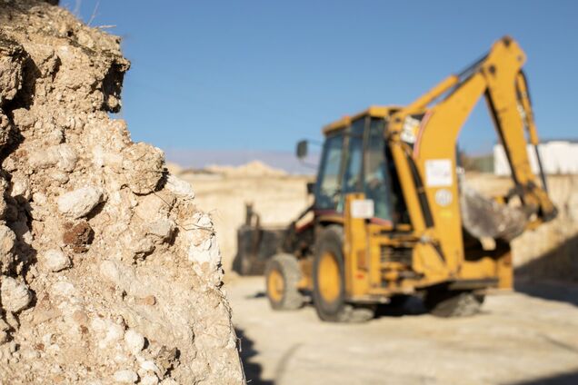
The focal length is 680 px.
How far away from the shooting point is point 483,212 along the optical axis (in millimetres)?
8930

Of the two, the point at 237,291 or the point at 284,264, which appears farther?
the point at 237,291

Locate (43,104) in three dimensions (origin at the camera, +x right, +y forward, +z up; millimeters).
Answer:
(-1022, 2828, 365)

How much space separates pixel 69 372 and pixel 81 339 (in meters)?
0.13

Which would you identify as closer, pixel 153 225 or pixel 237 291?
pixel 153 225

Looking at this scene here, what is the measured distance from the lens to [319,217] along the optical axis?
1050 centimetres

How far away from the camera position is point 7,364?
216cm

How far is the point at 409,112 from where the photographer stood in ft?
30.0

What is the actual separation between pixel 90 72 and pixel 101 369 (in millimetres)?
1317

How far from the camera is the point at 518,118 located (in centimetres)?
946

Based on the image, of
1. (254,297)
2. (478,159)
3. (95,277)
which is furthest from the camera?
(478,159)

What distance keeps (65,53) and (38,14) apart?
0.37m

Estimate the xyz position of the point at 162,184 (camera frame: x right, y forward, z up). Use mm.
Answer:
(-537, 2883, 33)

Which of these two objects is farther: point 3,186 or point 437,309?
point 437,309

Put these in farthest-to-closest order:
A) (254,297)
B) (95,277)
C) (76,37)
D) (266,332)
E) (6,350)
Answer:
(254,297), (266,332), (76,37), (95,277), (6,350)

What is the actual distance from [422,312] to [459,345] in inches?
116

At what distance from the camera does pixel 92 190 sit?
2.70 metres

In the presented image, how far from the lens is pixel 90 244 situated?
2.65m

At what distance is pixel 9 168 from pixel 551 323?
8255 millimetres

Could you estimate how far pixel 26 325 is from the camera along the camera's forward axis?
2307 millimetres

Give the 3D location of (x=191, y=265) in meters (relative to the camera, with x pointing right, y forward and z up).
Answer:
(-0.40, 2.80, -0.30)

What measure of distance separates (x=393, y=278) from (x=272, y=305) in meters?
3.08

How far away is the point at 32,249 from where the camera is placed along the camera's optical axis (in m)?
2.48
